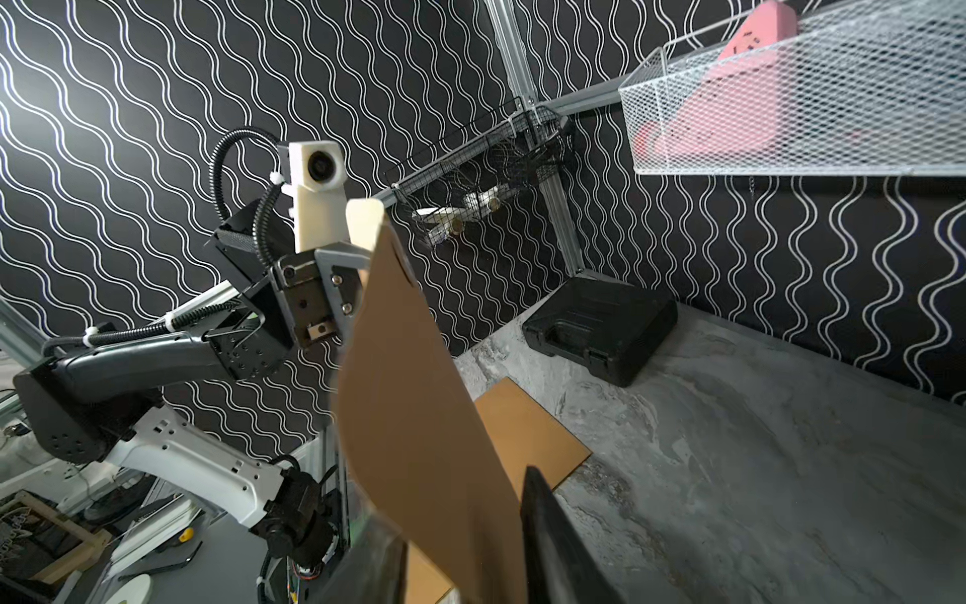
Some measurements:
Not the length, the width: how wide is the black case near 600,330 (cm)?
23.4cm.
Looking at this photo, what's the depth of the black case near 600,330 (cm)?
61.2cm.
